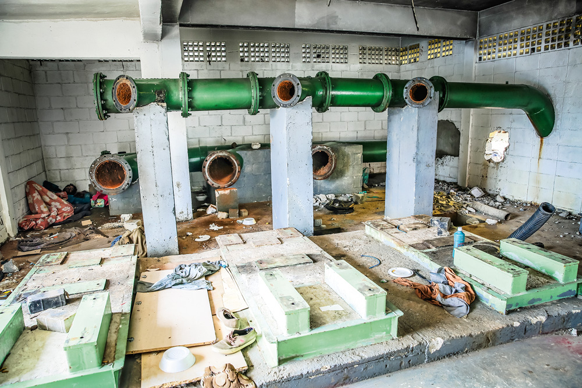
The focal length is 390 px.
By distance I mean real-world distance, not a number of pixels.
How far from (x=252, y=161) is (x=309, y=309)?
16.5 feet

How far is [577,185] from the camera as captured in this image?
19.6 ft

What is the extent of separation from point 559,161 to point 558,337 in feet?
14.3

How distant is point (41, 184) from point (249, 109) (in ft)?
16.8

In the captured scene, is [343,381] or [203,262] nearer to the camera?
[343,381]

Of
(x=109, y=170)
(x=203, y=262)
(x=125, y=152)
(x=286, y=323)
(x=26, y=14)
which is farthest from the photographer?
(x=125, y=152)

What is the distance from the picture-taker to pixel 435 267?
3.45 m

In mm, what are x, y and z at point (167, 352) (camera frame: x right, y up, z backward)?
(-777, -1002, -2434)

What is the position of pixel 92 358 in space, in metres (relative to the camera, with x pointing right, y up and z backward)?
(-1.09, -0.90, -2.12)

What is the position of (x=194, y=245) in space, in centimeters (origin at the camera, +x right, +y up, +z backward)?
(-132, -70, -523)

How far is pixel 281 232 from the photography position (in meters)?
4.46

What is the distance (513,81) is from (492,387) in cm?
609

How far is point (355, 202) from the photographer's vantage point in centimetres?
755

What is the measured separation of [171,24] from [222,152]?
2048mm

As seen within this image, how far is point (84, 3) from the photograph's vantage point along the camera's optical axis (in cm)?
482

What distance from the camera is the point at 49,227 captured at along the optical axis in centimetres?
629

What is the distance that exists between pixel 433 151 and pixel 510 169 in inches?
114

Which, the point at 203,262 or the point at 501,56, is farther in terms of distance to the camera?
the point at 501,56

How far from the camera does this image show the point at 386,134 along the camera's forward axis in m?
9.82

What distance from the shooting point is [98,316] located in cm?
238

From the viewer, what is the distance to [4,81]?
6078 millimetres

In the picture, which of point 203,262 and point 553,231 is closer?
point 203,262

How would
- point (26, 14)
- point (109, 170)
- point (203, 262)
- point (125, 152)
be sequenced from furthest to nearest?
point (125, 152)
point (109, 170)
point (26, 14)
point (203, 262)
